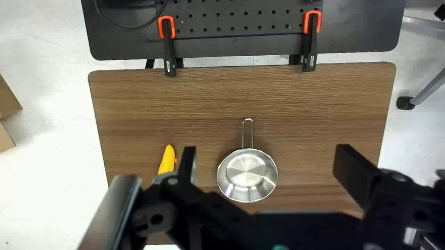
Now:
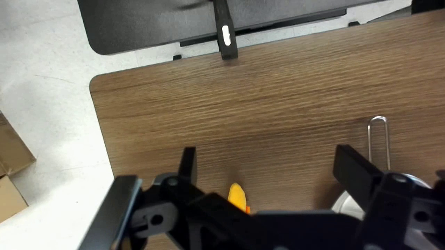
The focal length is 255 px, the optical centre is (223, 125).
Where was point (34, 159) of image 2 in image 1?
[21, 108]
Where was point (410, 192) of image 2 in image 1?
on the gripper
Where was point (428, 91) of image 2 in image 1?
[280, 108]
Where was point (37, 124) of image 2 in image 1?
[26, 77]
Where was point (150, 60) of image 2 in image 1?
hidden
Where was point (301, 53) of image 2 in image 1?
[213, 77]
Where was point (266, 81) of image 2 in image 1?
[193, 90]
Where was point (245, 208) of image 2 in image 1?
[174, 159]
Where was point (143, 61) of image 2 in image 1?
hidden
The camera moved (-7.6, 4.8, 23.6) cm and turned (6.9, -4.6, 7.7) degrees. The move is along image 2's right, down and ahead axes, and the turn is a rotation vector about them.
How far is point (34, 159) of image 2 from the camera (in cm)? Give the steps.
Match in image 1: (21, 108)
Lens distortion: small
Corrected for the turn = (21, 108) rotated by (-6.9, 4.6, -7.7) degrees = (53, 163)
Disparity in x = 53 − 34 = 19 px
Pixels from centre = 53 − 223 = -170 px
Depth = (focal length × move right − pixels from centre × move ahead) ÷ disparity = (255 × (-7.6) − (-170) × 23.6) ÷ 19 = (-1938 − (-4012)) ÷ 19 = 2074 ÷ 19 = 109.2 cm
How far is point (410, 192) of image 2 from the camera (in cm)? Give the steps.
Match in image 1: it moves with the camera, so can't triangulate
Depth ≈ 10.7 cm
